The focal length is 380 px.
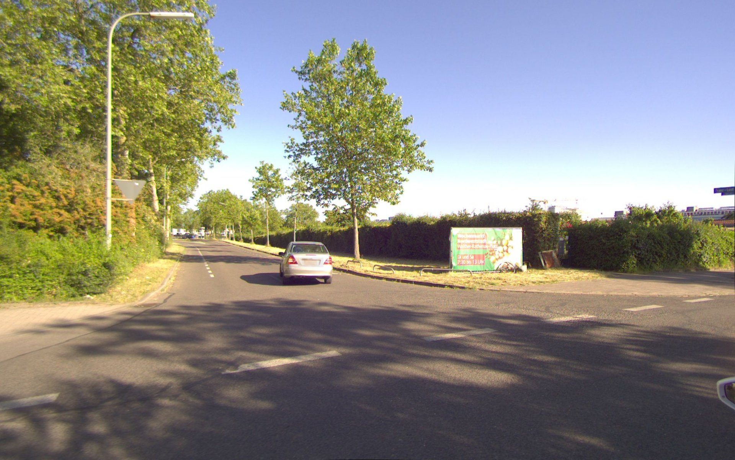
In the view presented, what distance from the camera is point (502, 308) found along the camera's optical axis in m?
8.13

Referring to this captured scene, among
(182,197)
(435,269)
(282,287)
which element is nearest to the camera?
(282,287)

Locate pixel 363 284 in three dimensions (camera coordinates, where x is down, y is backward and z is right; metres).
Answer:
(1.61, -12.35, -0.22)

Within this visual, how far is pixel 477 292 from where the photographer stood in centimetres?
1068

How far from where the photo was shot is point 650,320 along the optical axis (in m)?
7.00

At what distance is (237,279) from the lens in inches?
533

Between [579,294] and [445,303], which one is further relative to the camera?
[579,294]

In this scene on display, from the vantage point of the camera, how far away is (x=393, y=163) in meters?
20.1

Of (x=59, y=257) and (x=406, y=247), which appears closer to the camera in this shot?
(x=59, y=257)

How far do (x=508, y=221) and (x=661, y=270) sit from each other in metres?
6.39

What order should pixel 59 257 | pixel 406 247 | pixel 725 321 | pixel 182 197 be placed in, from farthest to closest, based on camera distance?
pixel 182 197 > pixel 406 247 > pixel 59 257 > pixel 725 321

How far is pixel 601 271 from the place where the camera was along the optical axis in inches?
590

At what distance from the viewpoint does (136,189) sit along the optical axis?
11.9 meters

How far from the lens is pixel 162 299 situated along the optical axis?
31.7 feet

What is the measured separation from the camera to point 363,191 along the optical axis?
19.3m

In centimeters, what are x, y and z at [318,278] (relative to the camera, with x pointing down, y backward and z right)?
(163, -1388, -190)

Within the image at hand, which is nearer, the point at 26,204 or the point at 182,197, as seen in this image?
the point at 26,204

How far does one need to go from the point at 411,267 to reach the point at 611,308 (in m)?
9.25

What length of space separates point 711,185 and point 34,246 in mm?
22201

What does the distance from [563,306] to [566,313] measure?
73 cm

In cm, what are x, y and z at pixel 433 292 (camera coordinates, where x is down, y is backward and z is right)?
(162, -1066, 178)

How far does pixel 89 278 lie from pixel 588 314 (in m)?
11.4

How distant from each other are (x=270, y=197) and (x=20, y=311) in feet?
133
